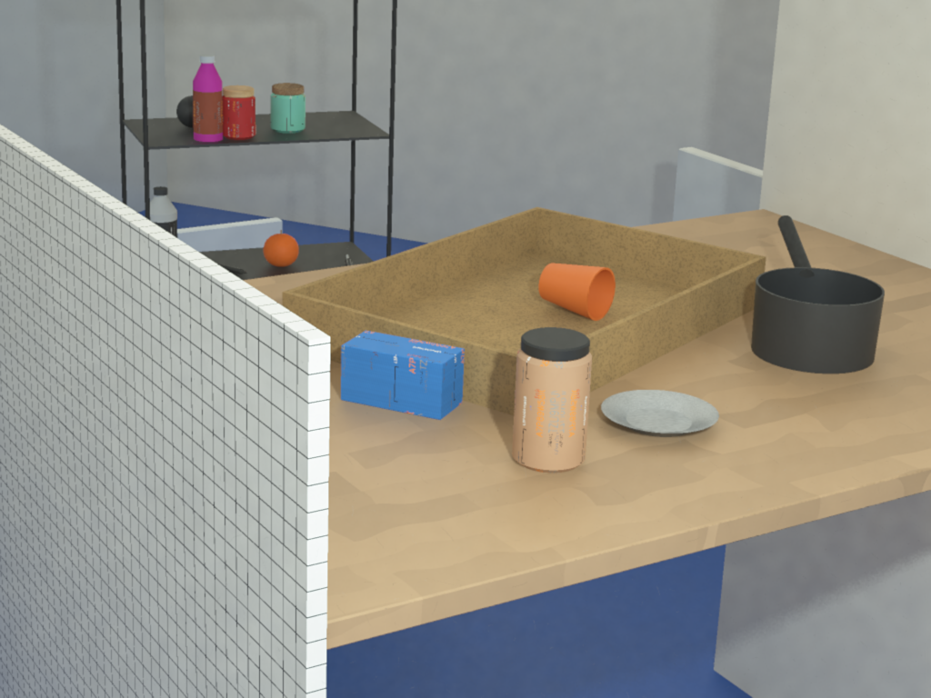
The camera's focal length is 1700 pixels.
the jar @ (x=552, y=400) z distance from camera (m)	1.85
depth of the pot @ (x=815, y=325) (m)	2.21
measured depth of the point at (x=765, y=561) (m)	3.17
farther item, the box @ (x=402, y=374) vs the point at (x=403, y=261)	point at (x=403, y=261)
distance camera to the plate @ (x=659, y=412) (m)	2.07
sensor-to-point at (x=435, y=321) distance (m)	2.36
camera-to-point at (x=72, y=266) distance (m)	1.94
